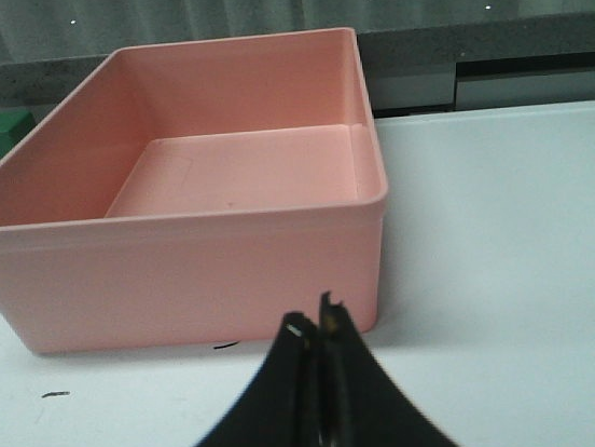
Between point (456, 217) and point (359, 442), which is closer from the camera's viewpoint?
point (359, 442)

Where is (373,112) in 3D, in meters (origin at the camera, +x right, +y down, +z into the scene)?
(0.085, -0.124, 0.591)

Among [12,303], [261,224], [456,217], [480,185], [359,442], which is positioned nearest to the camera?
[359,442]

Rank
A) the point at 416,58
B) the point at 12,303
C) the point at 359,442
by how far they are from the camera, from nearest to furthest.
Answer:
the point at 359,442 < the point at 12,303 < the point at 416,58

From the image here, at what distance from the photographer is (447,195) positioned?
0.442 m

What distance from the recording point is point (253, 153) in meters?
0.534

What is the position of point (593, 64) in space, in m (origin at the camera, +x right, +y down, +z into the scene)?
(0.313, -0.168, 0.556)

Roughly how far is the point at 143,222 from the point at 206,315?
74 mm

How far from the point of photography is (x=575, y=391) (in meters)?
0.280

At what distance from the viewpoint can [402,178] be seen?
471mm

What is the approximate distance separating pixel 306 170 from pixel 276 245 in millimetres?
227

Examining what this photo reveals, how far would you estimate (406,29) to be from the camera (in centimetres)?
52.2

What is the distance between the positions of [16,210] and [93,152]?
0.119 meters

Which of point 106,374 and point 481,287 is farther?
point 481,287

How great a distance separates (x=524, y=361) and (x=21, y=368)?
0.298 m

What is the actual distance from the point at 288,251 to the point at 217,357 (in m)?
0.090

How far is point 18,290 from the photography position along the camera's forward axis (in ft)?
0.997

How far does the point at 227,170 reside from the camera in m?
0.510

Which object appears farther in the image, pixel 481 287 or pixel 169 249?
pixel 481 287

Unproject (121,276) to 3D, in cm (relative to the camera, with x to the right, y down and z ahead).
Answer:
(-9.6, 2.9, 29.5)

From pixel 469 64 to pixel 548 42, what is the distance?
7.6 cm

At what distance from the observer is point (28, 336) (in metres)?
0.330

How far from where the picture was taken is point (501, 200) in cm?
42.9
